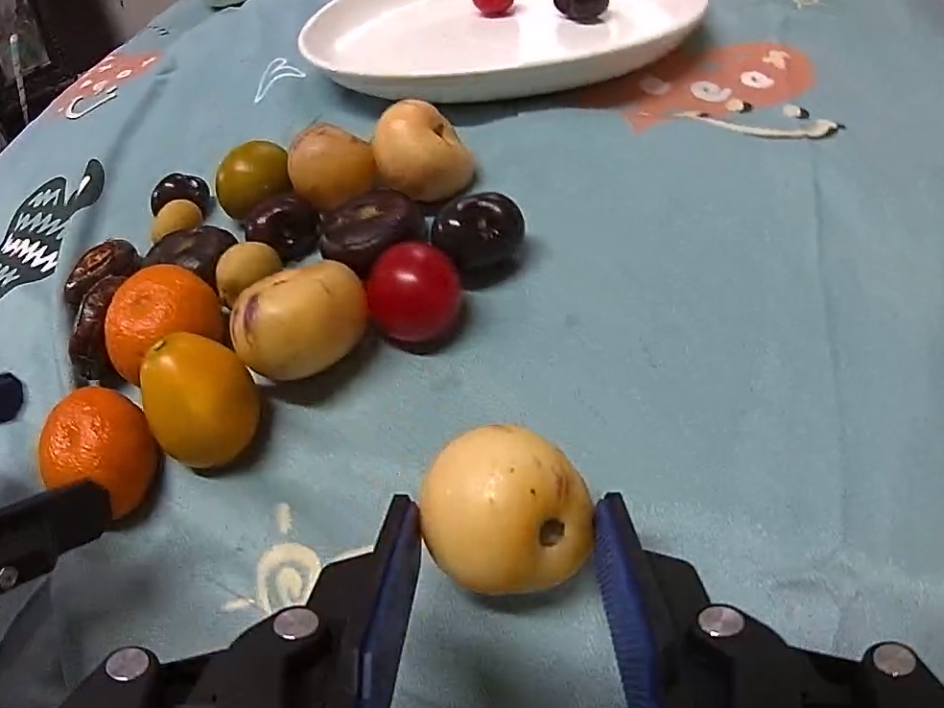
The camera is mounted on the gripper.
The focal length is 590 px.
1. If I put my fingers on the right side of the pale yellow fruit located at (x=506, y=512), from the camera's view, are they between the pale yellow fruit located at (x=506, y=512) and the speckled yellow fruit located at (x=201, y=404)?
no
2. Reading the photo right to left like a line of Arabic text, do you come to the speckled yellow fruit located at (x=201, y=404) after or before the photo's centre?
after
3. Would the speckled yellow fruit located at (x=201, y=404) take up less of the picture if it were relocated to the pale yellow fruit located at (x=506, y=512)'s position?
no
